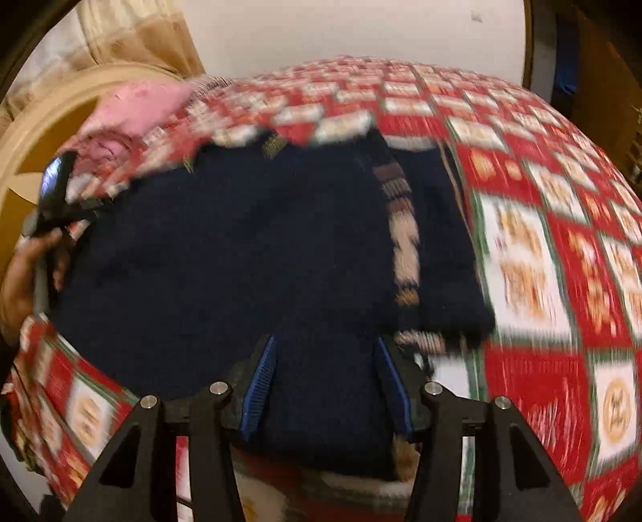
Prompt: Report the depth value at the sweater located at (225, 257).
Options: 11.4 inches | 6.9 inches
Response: 6.9 inches

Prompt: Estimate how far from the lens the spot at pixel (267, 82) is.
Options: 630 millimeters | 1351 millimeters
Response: 630 millimeters

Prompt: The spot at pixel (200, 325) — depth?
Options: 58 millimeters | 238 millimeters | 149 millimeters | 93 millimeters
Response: 149 millimeters

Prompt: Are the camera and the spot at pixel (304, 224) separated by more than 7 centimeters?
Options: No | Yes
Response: Yes

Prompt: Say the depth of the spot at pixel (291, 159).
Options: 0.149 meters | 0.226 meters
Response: 0.226 meters

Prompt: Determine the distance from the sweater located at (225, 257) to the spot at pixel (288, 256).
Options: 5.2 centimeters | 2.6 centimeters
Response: 5.2 centimeters

